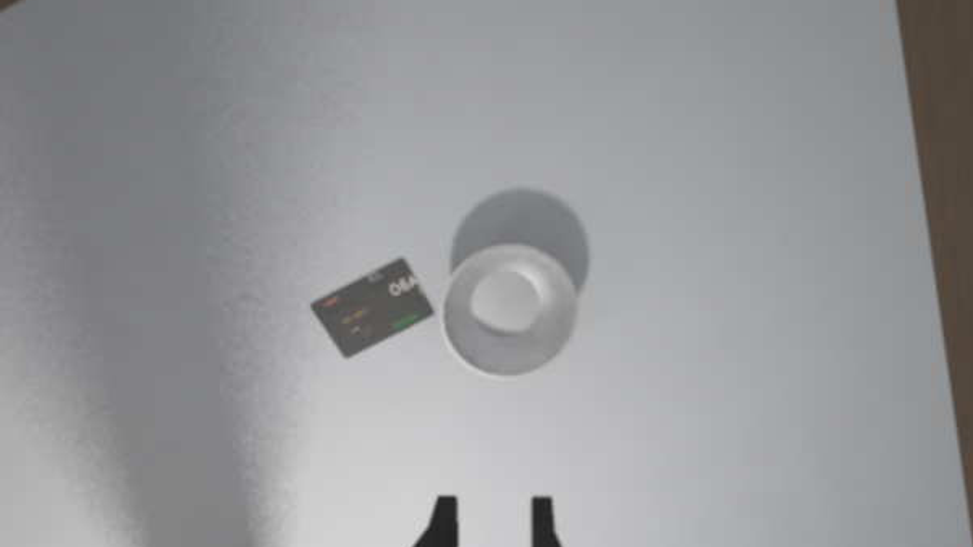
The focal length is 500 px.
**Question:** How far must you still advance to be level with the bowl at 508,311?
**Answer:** 10.5 in

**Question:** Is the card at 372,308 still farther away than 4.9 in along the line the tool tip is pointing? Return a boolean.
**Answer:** true

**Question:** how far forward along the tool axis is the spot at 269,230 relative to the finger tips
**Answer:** 9.3 in

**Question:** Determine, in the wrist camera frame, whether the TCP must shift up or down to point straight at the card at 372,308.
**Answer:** up

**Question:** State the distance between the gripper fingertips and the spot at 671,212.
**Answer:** 13.1 in

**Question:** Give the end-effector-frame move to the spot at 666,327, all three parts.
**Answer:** right by 5.5 in / up by 0.1 in / forward by 11.7 in

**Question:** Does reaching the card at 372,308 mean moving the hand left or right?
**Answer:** left

